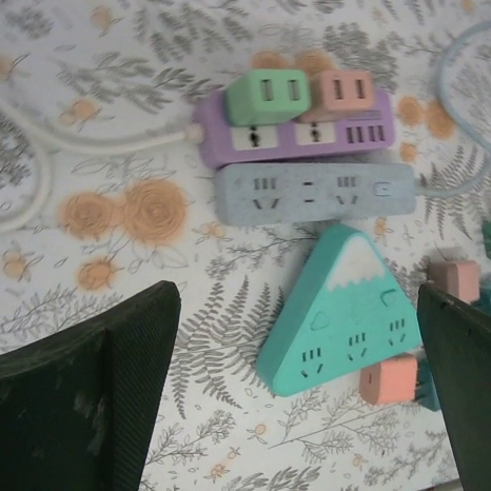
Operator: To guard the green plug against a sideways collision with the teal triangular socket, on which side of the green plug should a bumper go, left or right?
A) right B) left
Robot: A
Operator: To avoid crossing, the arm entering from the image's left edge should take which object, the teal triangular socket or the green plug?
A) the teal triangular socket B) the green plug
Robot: B
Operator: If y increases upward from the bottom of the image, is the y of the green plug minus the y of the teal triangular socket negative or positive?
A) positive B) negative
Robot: A
